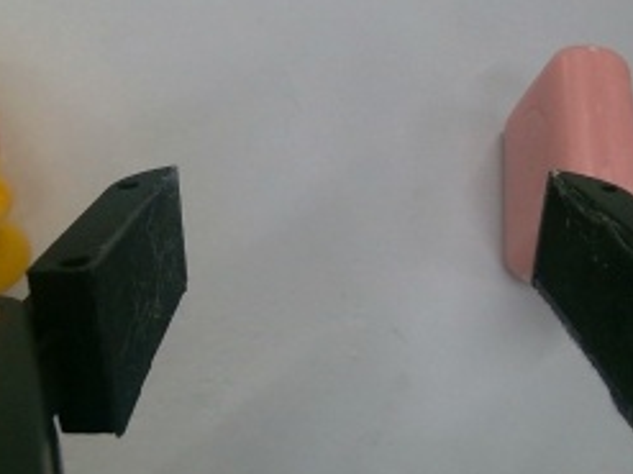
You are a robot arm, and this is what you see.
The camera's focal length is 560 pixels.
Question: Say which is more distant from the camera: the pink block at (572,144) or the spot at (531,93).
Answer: the spot at (531,93)

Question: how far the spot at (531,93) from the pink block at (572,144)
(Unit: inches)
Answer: ~1.6 inches

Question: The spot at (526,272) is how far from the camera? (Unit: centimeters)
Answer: ~19.8 centimeters

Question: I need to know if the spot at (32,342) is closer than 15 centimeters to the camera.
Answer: yes

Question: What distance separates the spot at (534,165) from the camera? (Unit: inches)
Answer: ~7.6 inches

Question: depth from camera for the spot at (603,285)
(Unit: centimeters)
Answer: ~8.8 centimeters

